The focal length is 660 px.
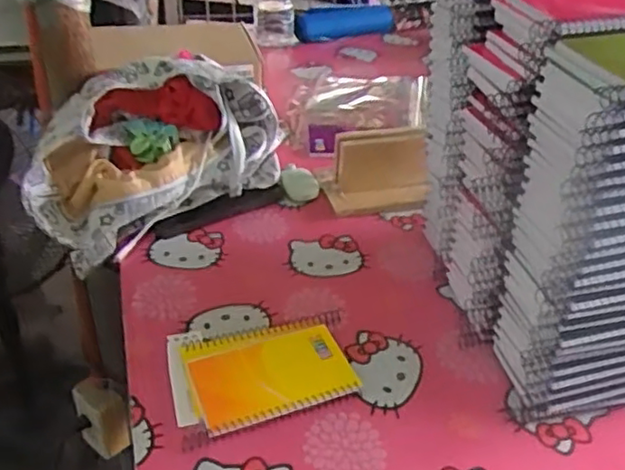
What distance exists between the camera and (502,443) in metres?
0.52

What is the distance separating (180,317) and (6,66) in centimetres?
127.1

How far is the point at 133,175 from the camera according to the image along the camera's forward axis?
2.378 ft

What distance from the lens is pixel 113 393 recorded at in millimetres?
1065

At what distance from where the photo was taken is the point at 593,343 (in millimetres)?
504

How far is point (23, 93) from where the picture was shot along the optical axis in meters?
1.69

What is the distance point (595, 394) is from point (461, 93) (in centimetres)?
28.3

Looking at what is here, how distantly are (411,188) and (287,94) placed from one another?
1.190ft

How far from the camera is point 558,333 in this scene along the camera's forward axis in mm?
490

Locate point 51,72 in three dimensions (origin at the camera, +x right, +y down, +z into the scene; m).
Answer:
(-0.318, -0.197, 0.801)

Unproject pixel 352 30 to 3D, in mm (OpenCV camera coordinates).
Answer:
(82, -417, 1341)

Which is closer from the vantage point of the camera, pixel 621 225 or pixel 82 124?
pixel 621 225

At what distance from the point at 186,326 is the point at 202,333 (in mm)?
24

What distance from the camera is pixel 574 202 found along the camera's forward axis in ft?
1.39

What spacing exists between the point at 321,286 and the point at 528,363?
0.799 feet

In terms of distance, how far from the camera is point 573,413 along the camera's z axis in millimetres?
538

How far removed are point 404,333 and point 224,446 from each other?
20.2 cm

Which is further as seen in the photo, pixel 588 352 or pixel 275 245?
pixel 275 245

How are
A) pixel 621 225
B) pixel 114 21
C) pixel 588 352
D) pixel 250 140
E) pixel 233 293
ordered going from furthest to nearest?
pixel 114 21
pixel 250 140
pixel 233 293
pixel 588 352
pixel 621 225

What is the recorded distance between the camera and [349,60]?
121.8 centimetres

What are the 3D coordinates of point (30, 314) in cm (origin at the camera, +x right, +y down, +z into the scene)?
(-67.8, 19.0, 158.1)

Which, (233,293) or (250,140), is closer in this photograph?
(233,293)

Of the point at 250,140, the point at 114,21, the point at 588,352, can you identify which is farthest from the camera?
the point at 114,21
